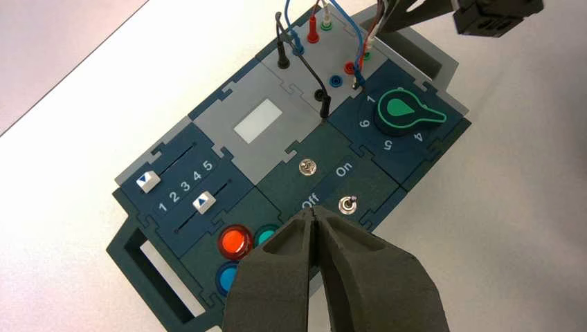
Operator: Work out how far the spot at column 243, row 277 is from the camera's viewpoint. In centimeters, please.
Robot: 8 cm
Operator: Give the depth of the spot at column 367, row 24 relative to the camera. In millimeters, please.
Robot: 343 mm
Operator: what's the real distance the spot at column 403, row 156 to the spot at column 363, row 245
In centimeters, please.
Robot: 22 cm
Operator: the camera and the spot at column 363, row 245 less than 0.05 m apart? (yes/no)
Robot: no
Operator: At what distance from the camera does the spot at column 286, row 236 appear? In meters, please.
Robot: 0.10 m
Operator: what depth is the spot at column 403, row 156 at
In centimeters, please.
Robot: 30 cm
